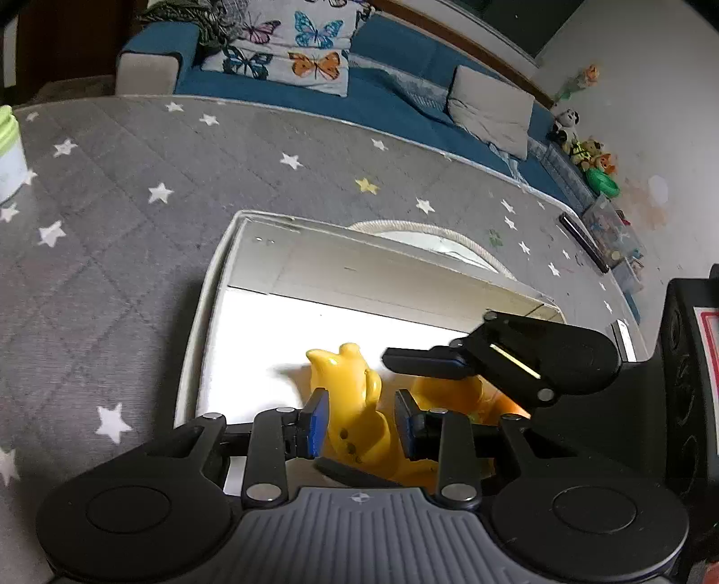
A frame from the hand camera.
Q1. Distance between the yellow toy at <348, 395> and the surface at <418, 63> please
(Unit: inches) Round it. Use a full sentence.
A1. Between the yellow toy at <348, 395> and the surface at <418, 63>, the distance is 73 in.

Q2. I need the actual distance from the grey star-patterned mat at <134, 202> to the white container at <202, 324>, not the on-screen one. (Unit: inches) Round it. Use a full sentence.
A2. The segment joining the grey star-patterned mat at <134, 202> and the white container at <202, 324> has a length of 7 in.

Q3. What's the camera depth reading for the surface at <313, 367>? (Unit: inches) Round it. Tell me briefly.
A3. The camera depth at the surface at <313, 367> is 7 in.

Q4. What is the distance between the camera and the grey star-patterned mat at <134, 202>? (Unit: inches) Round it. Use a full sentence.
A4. The depth of the grey star-patterned mat at <134, 202> is 8 in.

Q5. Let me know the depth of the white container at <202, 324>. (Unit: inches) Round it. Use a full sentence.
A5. The estimated depth of the white container at <202, 324> from the camera is 5 in.

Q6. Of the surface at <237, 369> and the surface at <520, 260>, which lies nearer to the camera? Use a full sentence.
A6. For the surface at <237, 369> versus the surface at <520, 260>, closer to the camera is the surface at <237, 369>.

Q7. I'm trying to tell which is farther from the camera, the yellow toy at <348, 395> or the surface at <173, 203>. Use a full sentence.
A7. Of the yellow toy at <348, 395> and the surface at <173, 203>, the more distant from the viewpoint is the surface at <173, 203>.

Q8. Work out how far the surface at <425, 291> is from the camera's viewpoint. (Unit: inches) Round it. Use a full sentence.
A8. Judging by eye, the surface at <425, 291> is 9 in from the camera.

